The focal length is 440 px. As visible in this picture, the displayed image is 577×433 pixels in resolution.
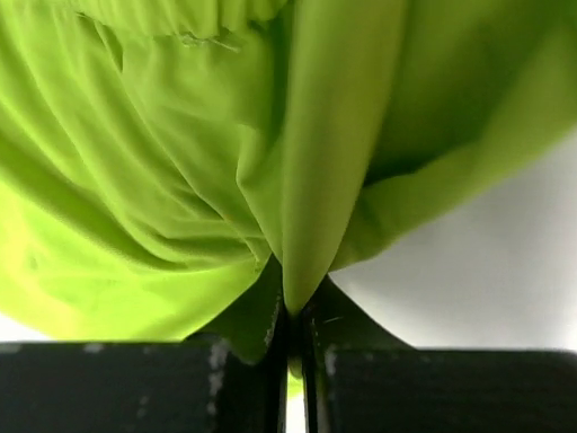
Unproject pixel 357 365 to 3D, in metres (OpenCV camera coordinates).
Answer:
(0.005, 0.011, 0.032)

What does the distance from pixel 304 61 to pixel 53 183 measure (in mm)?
113

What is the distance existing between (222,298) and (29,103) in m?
0.098

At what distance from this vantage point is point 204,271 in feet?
0.539

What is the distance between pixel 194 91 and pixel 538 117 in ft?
0.291

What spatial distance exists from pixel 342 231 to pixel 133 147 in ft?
0.234

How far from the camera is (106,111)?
0.465ft

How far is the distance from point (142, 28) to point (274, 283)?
0.271ft

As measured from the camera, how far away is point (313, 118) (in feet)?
0.382

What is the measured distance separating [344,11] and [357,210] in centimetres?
5.3

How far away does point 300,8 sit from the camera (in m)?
0.108

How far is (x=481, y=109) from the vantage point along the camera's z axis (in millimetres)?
108

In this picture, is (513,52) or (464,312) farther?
(464,312)

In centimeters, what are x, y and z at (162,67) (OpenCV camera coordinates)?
(-3.6, -4.3, 12.8)

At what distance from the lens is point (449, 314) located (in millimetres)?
143

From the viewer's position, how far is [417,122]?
117 mm

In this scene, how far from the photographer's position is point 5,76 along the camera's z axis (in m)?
0.155

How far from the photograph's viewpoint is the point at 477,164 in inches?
4.35

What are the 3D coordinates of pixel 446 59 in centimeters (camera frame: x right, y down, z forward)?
(3.8, -3.8, 10.6)
